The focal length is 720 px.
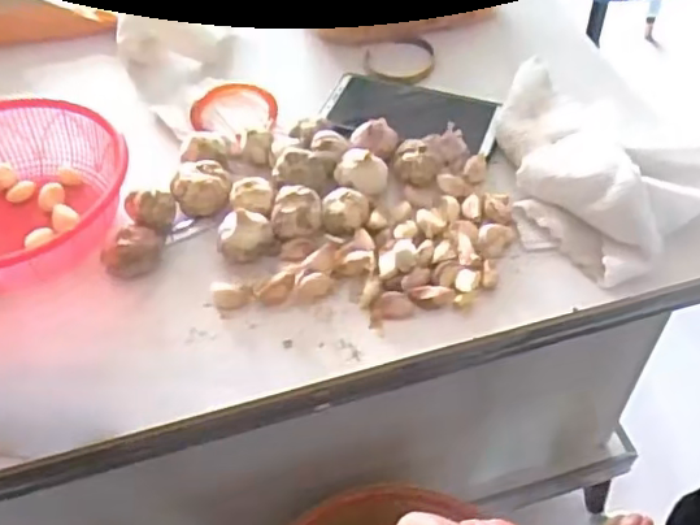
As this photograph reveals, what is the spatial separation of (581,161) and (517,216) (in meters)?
0.06

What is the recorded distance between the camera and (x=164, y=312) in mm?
516

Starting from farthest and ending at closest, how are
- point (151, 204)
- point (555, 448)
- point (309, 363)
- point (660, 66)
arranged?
point (660, 66), point (555, 448), point (151, 204), point (309, 363)

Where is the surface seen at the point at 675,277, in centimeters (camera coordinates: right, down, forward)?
(22.7, 1.0, 49.1)

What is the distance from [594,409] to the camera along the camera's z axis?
71.2cm

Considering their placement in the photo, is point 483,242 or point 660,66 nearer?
point 483,242

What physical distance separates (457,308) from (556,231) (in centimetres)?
9.8

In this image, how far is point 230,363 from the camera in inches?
19.17

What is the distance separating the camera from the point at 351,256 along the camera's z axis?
510mm

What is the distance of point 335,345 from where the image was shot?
19.11 inches

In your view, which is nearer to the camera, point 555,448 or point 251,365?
point 251,365

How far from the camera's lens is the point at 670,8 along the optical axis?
1378mm

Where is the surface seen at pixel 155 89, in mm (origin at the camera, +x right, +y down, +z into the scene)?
(-179, -160, 676)

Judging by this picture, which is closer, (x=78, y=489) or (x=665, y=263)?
(x=665, y=263)

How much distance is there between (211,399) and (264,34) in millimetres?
368

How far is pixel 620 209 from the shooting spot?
1.616 feet

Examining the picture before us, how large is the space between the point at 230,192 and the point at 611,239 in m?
0.28

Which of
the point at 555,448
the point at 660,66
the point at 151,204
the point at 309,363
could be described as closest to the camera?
the point at 309,363

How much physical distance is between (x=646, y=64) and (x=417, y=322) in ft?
3.93

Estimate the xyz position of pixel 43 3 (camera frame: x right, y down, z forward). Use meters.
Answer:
(-0.292, -0.247, 0.704)

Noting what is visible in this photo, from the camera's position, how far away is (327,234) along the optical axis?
526mm

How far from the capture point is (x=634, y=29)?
4.688 feet

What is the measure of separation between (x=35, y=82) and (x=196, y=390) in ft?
1.24
